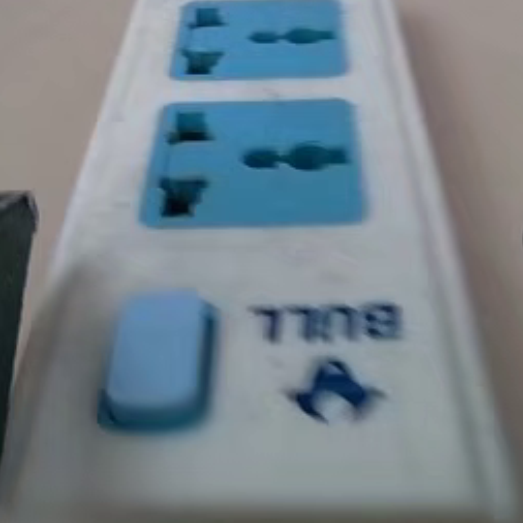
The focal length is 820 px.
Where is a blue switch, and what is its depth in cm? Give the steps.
Location: (158, 377)
Edges: (113, 355), (212, 366)
Size in the image = √((212 − 113)² + (366 − 355)²) = 100 px
Physical size ≈ 1.2 cm
Distance = focal length × physical size / size in the image = 820 × 1.2 / 100 = 9.8 cm
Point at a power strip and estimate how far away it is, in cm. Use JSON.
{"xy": [255, 383], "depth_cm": 9.5}
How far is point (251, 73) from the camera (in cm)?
14.9
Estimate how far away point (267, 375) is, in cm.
9.6
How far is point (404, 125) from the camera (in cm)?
14.6
